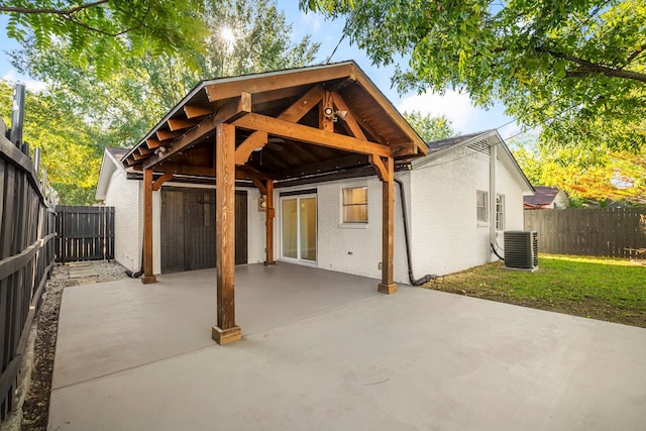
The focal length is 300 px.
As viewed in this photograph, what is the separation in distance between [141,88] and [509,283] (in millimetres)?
16968

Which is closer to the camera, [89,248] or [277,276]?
[277,276]

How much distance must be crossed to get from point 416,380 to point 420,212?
4405 mm

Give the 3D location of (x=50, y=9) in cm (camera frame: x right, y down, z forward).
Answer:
(-135, -102, 148)

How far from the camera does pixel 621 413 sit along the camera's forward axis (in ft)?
6.96

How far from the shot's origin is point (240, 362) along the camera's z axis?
9.32 ft

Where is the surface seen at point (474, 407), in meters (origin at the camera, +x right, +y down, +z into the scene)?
(1.10, 1.39, 2.17)

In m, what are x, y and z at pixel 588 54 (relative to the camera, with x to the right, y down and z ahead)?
(3.97, -2.41, 4.47)

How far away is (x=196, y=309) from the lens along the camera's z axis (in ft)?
14.8

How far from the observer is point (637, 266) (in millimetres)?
8062

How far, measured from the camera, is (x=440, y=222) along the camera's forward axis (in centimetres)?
705

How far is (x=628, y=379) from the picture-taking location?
2.56 m

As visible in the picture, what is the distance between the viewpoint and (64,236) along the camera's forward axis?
32.2ft

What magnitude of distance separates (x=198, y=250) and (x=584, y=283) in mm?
9038

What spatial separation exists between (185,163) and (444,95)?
5911mm

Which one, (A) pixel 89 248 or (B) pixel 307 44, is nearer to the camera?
(A) pixel 89 248

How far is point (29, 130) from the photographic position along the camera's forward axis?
1340cm

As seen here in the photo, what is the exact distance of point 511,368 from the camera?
2715 millimetres

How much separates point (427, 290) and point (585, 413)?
3577 mm

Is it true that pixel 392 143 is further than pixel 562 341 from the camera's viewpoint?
Yes

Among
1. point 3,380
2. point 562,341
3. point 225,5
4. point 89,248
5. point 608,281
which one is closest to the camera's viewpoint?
point 3,380

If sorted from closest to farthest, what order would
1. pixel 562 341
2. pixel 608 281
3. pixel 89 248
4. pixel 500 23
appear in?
pixel 562 341 < pixel 500 23 < pixel 608 281 < pixel 89 248

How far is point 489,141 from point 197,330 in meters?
9.03
